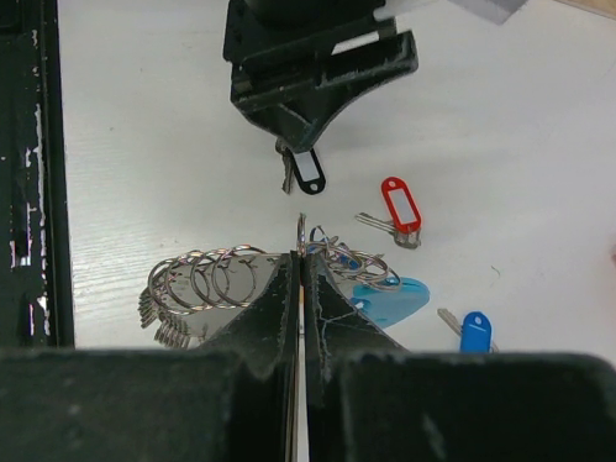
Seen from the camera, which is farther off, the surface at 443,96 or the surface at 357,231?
the surface at 443,96
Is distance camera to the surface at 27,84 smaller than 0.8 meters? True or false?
true
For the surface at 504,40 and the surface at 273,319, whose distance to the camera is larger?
the surface at 504,40
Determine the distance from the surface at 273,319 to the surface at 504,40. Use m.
0.475 meters
